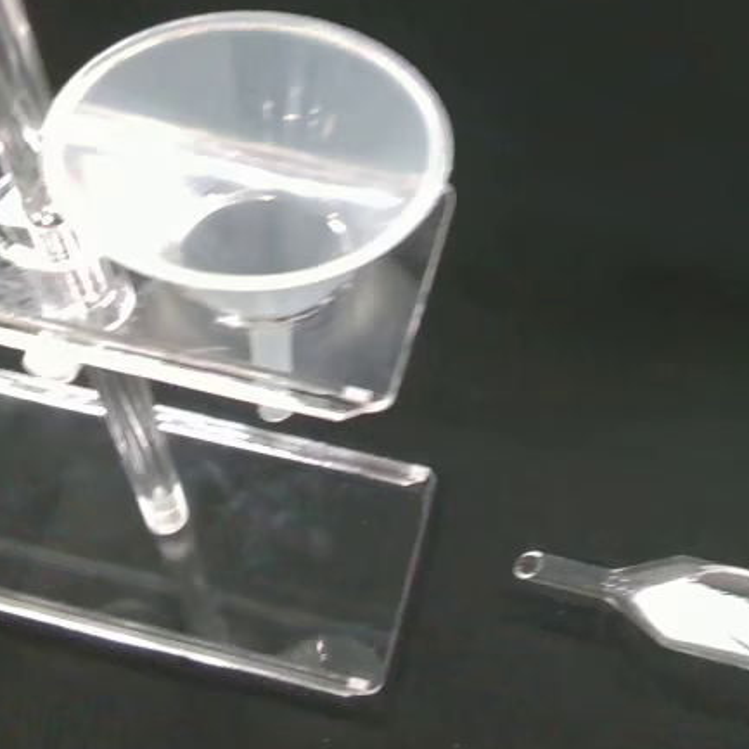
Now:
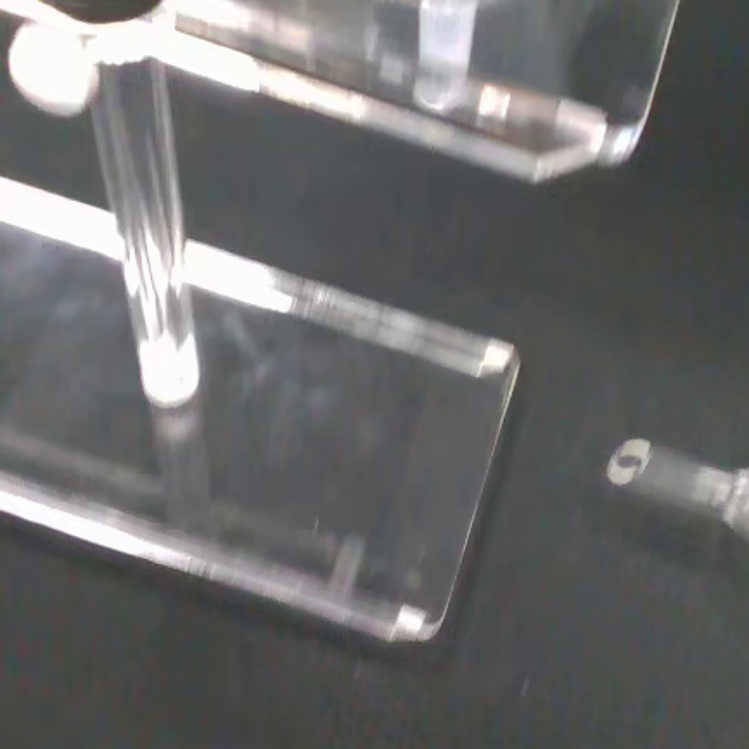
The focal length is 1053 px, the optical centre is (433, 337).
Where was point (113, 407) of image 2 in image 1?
[123, 541]
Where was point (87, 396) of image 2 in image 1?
[104, 535]
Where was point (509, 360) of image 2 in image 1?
[428, 475]
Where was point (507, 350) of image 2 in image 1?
[426, 469]
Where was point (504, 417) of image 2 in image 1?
[428, 523]
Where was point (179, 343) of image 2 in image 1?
[168, 490]
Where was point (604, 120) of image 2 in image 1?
[371, 395]
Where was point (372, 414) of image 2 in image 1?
[323, 529]
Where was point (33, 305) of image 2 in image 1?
[60, 465]
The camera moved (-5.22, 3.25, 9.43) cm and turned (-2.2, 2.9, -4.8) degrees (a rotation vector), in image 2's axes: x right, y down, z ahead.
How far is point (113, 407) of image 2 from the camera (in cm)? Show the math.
In image 1: (123, 541)
Lens distortion: small
Corrected for the turn = (123, 541) rotated by (2.2, -2.9, 4.8) degrees = (52, 473)
Parallax in y = 473 − 407 = 66 px
Pixels from centre = 473 − 337 = 136 px
Depth = (focal length × move down − pixels from centre × move ahead) / parallax = (1053 × 3.25 − 136 × 9.43) / 66 = (3422.25 − 1282.48) / 66 = 2139.77 / 66 = 32.4 cm
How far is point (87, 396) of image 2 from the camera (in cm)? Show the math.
In image 1: (104, 535)
Lens distortion: small
Corrected for the turn = (104, 535) rotated by (2.2, -2.9, 4.8) degrees = (33, 466)
Parallax in y = 466 − 396 = 70 px
Pixels from centre = 466 − 337 = 129 px
Depth = (focal length × move down − pixels from centre × move ahead) / parallax = (1053 × 3.25 − 129 × 9.43) / 70 = (3422.25 − 1216.47) / 70 = 2205.78 / 70 = 31.5 cm
